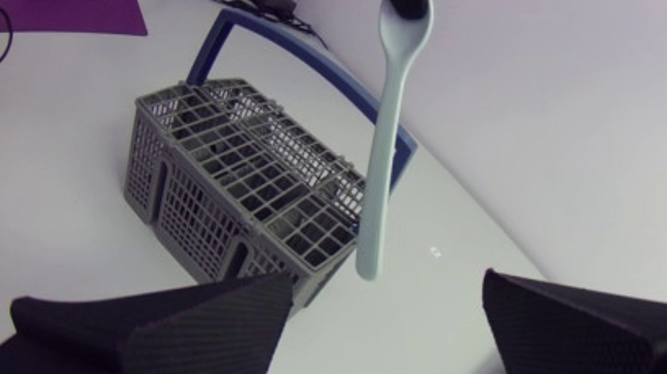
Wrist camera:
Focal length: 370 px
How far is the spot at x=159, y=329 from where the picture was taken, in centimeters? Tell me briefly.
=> The spot at x=159, y=329 sits about 5.2 centimetres away.
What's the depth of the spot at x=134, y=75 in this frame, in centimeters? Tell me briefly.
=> It's 50.8 centimetres away.
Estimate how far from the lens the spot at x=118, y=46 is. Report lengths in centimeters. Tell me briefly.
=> Its depth is about 54.1 centimetres.
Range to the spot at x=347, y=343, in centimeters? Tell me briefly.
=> Estimated at 35.7 centimetres.
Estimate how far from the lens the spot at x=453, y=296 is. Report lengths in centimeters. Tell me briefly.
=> Roughly 49.0 centimetres.
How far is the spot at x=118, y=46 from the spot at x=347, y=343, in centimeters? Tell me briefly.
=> Close to 59.2 centimetres.
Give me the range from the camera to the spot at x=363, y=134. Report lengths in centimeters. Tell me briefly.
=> It's about 73.8 centimetres away.
